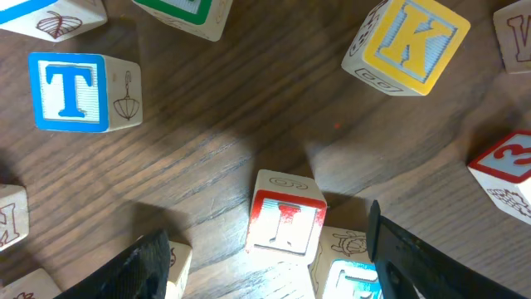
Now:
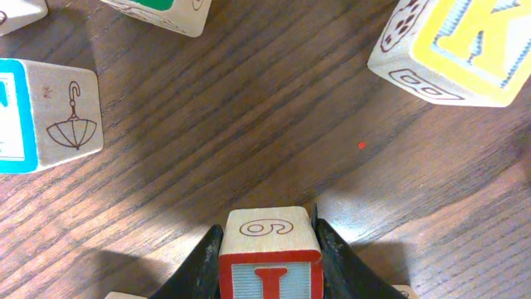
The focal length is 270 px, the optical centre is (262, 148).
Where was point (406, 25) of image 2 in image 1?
[364, 38]
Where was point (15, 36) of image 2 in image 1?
[82, 37]
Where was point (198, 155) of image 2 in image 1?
[214, 130]
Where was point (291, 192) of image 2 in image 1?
[283, 160]
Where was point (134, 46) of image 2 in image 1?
[169, 47]
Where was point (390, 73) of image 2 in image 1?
[355, 71]
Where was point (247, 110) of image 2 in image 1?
[252, 96]
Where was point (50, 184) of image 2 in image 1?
[100, 149]
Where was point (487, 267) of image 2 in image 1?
[431, 223]
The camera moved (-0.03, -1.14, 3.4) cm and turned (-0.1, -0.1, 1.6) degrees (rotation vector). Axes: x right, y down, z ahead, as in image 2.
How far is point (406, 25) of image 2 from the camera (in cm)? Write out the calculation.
Match in image 1: (364, 38)
Lens distortion: small
With the camera's turn undone = (364, 38) rotated by (0.1, 0.1, -1.6) degrees = (361, 35)
Parallax in x = 361 - 406 = -45 px
Pixels from centre = 361 - 262 = 99 px
Depth = (focal length * move right - pixels from centre * move ahead) / parallax = (270 * (-0.03) - 99 * 3.4) / (-45) = (-8.1 - 336.6) / (-45) = -344.7 / (-45) = 7.7 cm
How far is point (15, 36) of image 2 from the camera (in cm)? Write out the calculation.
Match in image 1: (82, 37)
Lens distortion: small
With the camera's turn undone = (82, 37) rotated by (0.1, 0.1, -1.6) degrees = (80, 42)
Parallax in x = 80 - 15 = 65 px
Pixels from centre = 80 - 262 = -182 px
Depth = (focal length * move right - pixels from centre * move ahead) / parallax = (270 * (-0.03) - (-182) * 3.4) / 65 = (-8.1 - (-618.8)) / 65 = 610.7 / 65 = 9.4 cm
